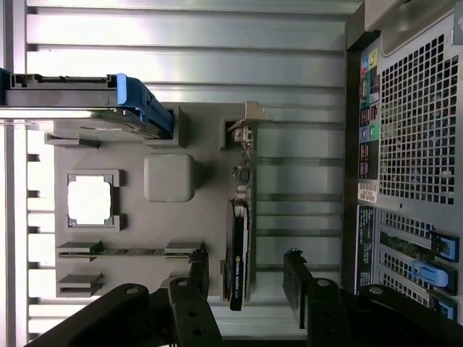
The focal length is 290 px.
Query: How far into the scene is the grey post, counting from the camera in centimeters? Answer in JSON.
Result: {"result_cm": 16.6}
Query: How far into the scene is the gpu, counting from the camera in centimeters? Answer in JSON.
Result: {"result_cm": 23.4}
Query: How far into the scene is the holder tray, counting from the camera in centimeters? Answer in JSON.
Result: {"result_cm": 30.9}
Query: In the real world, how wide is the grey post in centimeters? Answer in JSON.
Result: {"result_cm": 3.0}
